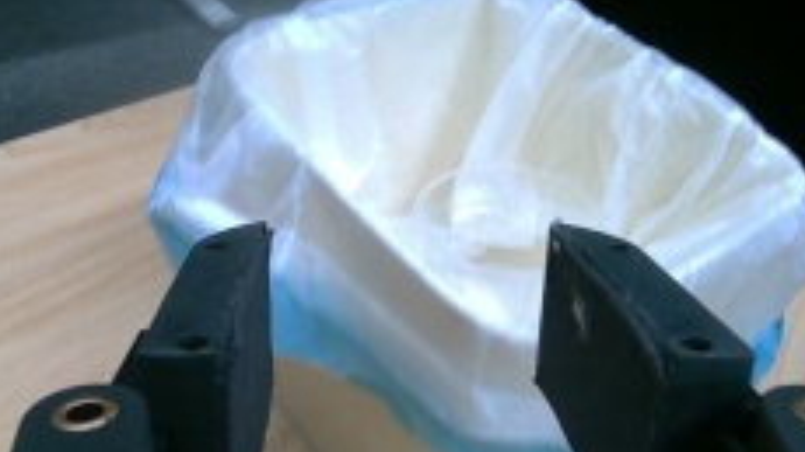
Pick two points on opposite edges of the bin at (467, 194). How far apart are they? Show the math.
Physical size: about 20.5 cm
Opposite edges: (292, 420), (656, 50)
Size in the image = sqrt((656 - 292)^2 + (420 - 50)^2) = 519 px
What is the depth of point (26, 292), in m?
0.355
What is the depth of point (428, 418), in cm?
21.3
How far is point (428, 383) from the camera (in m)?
0.205
